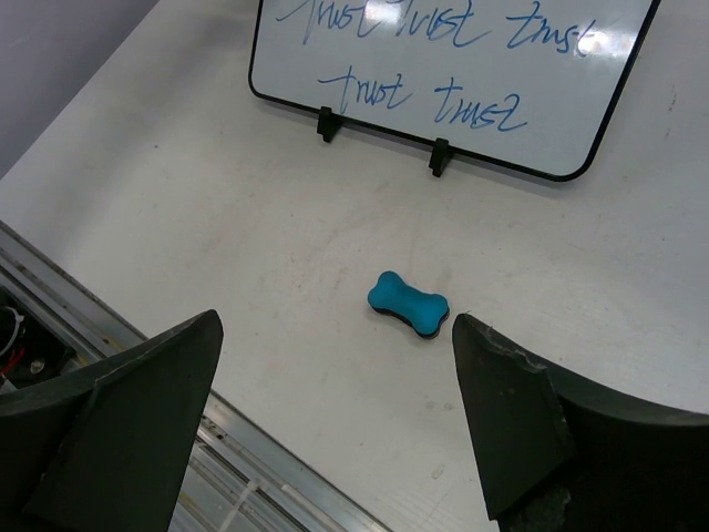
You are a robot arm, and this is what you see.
Prompt: More than 1 m between the camera and pixel column 365, row 115?
Response: no

Prompt: what is distance of the eraser at pixel column 409, row 304 to the camera
Response: 0.393 m

Prompt: From the camera's point of view, is pixel column 608, row 512 more than 0.026 m away?
Response: yes

